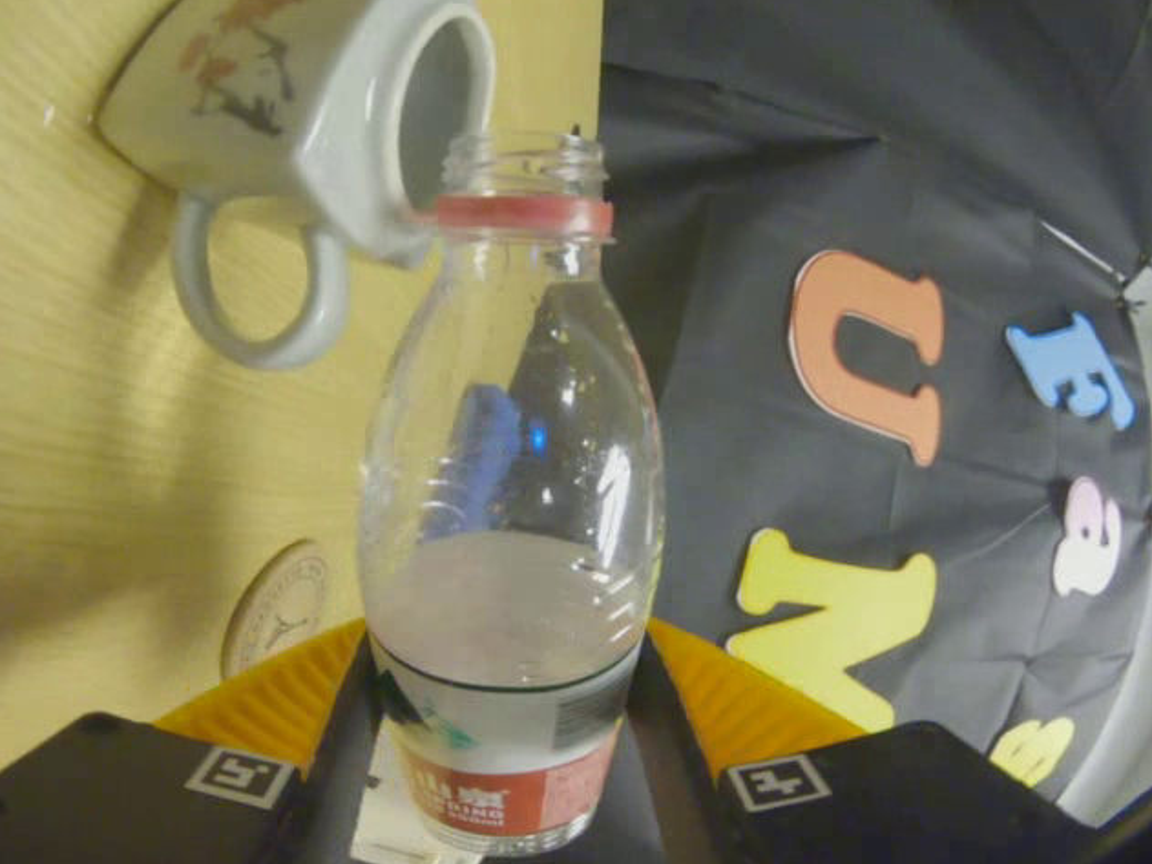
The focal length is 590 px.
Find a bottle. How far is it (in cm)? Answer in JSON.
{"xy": [515, 461], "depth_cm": 9.2}
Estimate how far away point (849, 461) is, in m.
0.686
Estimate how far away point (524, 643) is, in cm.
9.3
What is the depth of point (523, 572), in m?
0.092
